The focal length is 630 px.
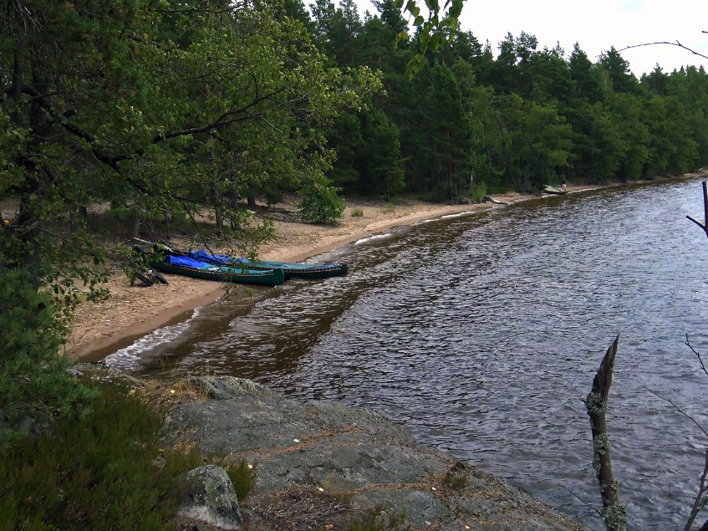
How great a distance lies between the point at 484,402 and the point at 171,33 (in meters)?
10.0

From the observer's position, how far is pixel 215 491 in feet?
17.9

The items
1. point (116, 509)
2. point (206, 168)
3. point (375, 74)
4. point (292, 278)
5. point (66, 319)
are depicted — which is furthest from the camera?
point (292, 278)

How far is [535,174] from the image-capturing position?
71.2 m

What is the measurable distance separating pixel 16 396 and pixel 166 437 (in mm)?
2794

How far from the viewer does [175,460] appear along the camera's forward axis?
5.80 metres

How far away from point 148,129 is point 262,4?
201 inches

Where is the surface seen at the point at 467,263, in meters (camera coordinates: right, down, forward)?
(5.37, -0.08, 29.87)

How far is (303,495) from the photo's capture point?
6.67m

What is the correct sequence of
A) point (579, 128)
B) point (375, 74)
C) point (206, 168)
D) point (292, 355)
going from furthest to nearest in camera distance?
1. point (579, 128)
2. point (292, 355)
3. point (375, 74)
4. point (206, 168)

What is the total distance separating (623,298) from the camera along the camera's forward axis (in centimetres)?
2171

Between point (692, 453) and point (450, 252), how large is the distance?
22.9m

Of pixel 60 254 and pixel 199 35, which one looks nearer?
pixel 60 254

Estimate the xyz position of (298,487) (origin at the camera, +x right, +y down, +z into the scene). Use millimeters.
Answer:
(-604, 2437, 6950)

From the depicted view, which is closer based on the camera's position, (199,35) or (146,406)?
(146,406)

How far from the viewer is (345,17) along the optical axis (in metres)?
65.9

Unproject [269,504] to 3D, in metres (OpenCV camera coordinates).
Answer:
(-0.82, 2.33, 6.17)

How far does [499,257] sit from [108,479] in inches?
1103

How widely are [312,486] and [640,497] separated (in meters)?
5.27

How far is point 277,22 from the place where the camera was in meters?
13.4

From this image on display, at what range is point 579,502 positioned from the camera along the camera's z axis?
30.5 ft

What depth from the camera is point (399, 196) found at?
196 feet
